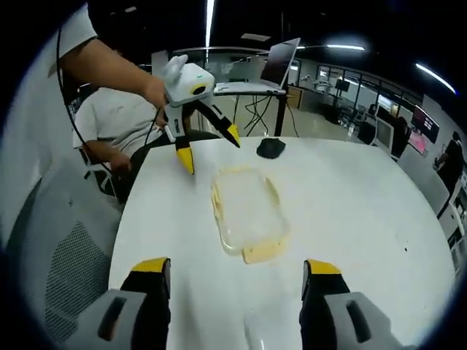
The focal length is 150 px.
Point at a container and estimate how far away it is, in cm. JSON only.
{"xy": [249, 211], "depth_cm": 25.7}
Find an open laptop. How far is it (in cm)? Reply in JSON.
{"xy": [277, 66], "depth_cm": 49.3}
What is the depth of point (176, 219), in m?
0.24
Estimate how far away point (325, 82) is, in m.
3.13
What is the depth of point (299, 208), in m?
0.26
